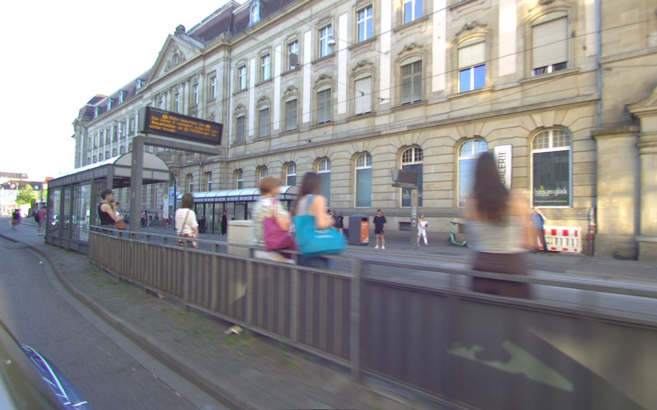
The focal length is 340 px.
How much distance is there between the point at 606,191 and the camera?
42.9ft

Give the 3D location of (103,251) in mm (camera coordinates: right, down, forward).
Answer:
(-4801, 1007, 7449)

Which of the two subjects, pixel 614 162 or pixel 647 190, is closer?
pixel 647 190

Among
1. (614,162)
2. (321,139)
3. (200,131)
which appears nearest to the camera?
(200,131)

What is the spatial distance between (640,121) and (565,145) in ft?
8.81

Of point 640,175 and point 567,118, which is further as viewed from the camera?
point 567,118

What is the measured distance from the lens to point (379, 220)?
14724mm

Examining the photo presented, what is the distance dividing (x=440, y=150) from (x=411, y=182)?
4.98m

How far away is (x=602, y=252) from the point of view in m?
13.0

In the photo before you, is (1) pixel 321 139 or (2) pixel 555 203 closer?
(2) pixel 555 203

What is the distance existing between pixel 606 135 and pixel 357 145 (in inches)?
489

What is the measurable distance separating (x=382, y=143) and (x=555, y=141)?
341 inches

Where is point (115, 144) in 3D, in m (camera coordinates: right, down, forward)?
(-32.16, -8.97, 52.71)

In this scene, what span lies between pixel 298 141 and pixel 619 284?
20627mm

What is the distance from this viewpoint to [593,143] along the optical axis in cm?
1390

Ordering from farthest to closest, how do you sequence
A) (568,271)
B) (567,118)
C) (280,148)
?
(280,148)
(567,118)
(568,271)

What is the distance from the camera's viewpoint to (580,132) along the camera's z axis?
14185mm

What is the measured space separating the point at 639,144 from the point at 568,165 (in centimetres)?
266

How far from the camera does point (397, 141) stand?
65.3 feet

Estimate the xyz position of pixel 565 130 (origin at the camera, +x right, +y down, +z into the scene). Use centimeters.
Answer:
(1060, -313, 1498)

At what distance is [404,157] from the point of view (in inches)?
807

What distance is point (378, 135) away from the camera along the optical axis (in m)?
20.5

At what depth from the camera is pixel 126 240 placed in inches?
239
